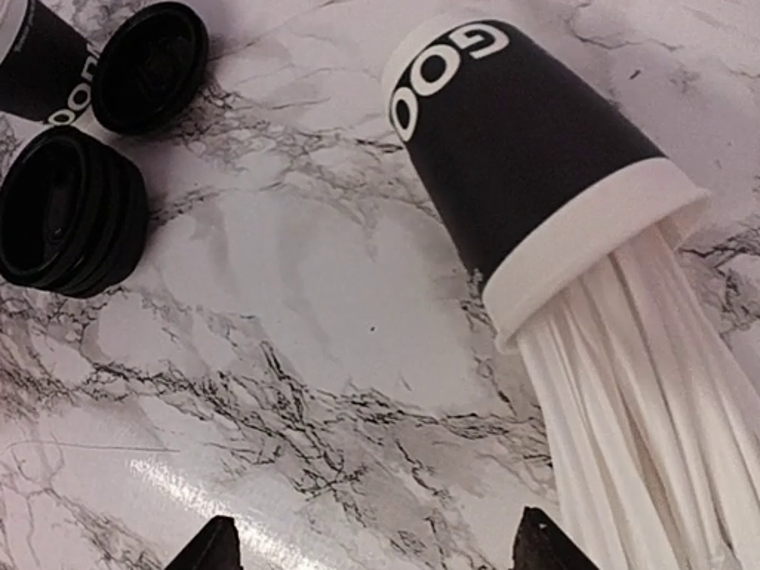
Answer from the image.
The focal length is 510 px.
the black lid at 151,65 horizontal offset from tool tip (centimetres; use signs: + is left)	+14.4
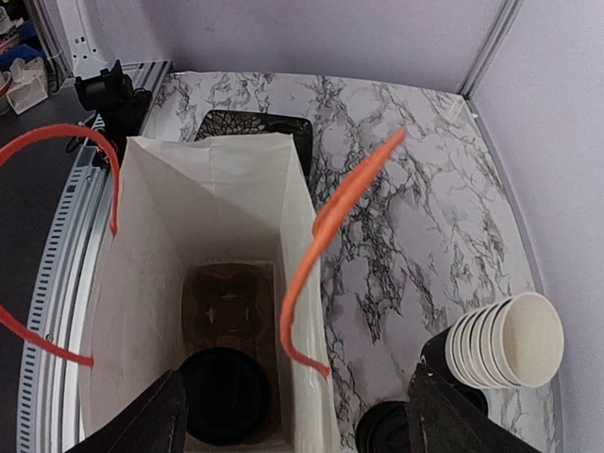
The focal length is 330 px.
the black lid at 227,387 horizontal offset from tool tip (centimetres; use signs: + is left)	+5.5
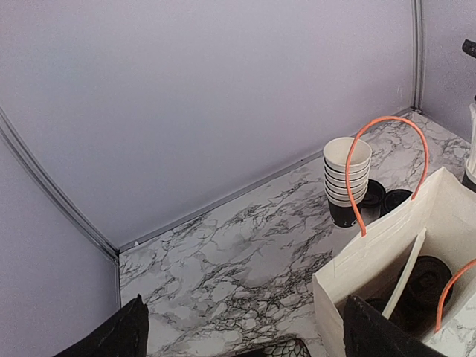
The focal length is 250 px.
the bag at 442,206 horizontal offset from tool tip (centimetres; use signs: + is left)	-25.5
